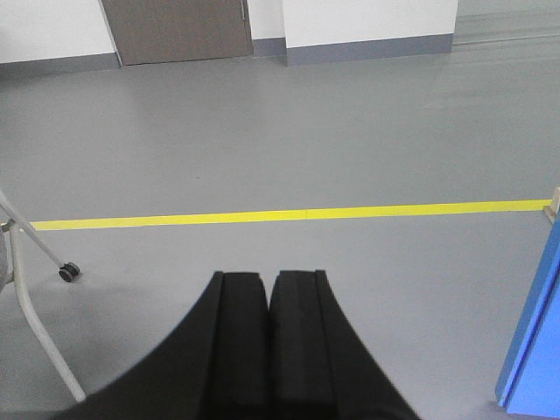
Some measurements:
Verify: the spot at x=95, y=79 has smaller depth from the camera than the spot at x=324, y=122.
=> no
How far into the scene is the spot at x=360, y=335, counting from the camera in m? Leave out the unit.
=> 1.10
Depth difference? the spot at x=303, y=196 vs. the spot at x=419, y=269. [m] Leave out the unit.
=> 0.35
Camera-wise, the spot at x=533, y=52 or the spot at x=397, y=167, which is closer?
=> spot at x=397, y=167
